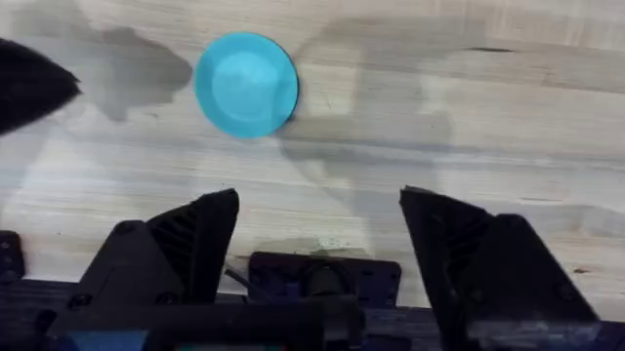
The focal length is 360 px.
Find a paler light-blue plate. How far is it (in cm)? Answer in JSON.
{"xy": [244, 74], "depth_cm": 39.5}
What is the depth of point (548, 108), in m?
0.415
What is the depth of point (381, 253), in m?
0.471
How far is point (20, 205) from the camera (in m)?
0.445
